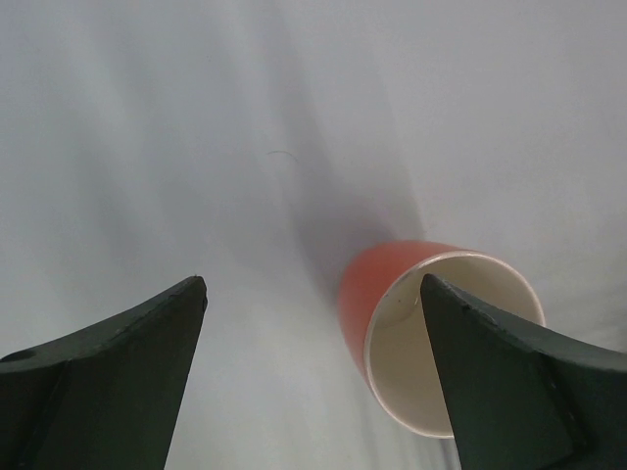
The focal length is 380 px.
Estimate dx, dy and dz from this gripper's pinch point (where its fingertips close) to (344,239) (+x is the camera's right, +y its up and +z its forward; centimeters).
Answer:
(1.9, 1.7, 9.4)

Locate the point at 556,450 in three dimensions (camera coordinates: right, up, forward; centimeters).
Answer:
(4.4, -3.9, 6.9)

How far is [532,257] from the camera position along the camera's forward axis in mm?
268

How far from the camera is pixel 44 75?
0.670ft

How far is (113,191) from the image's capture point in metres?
0.217

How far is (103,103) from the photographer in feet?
0.692

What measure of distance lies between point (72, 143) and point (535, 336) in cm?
23.6

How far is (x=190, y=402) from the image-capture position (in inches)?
9.48

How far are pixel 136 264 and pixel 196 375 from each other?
7.8 centimetres

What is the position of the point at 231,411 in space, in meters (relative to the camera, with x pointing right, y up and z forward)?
(-0.055, -0.112, 0.246)

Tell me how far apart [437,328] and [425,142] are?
150mm

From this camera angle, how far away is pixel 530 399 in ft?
0.240

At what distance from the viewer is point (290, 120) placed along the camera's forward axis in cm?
22.9

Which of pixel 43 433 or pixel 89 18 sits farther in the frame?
pixel 89 18

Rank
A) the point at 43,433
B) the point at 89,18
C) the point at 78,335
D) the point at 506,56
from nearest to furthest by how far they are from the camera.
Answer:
the point at 43,433, the point at 78,335, the point at 89,18, the point at 506,56

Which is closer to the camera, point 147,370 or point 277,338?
point 147,370

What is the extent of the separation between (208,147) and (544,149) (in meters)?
0.221

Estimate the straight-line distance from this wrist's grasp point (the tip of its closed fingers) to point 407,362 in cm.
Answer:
9.9

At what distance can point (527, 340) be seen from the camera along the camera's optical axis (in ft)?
0.267

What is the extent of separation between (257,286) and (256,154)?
0.265ft

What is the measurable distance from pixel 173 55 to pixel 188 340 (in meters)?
0.166

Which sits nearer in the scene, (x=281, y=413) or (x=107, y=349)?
(x=107, y=349)

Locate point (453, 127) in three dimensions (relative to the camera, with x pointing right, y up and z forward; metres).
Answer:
(0.088, 0.071, 0.246)

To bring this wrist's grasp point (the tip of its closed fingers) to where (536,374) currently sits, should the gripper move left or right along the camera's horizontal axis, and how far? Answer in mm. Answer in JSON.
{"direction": "right", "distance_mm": 43}

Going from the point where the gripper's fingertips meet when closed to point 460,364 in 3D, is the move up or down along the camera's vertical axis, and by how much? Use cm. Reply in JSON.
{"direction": "down", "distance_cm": 1.8}

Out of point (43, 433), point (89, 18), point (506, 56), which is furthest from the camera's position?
point (506, 56)

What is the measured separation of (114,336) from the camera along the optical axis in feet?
0.285
